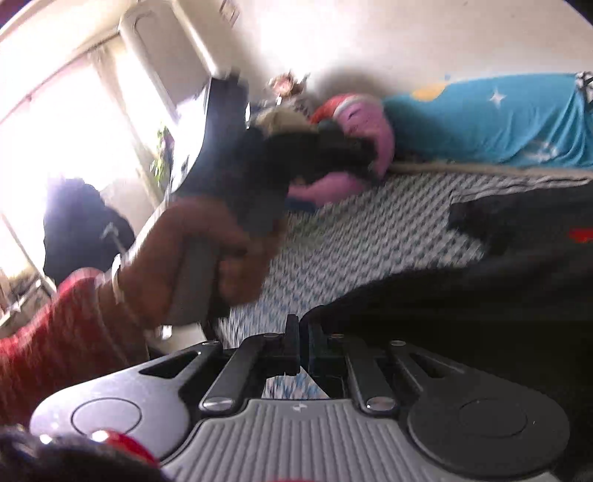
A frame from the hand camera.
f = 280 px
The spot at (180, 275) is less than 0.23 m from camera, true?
Yes.

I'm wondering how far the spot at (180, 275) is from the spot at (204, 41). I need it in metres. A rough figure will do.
1.67 m.

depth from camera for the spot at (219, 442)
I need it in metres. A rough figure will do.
0.04 m.

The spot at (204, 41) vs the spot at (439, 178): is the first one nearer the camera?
No.

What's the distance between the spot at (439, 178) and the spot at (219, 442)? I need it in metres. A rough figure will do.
0.56 m.

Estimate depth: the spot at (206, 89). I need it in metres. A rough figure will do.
0.17 m.

